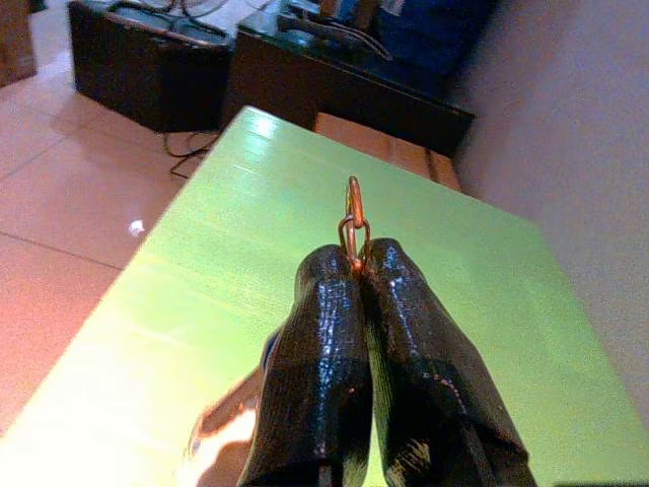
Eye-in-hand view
**Which is closer to the camera if you compare the surface at (64, 388) and the surface at (334, 111)?**
surface at (64, 388)

**Which is closer to the camera if you compare the surface at (315, 177) and the surface at (196, 290)?**
surface at (196, 290)

**Which is closer to the camera if you compare the surface at (499, 136) and the surface at (188, 264)?**
surface at (188, 264)

**what depth is the surface at (626, 358) at
(in cm) Just the number.**
41.7

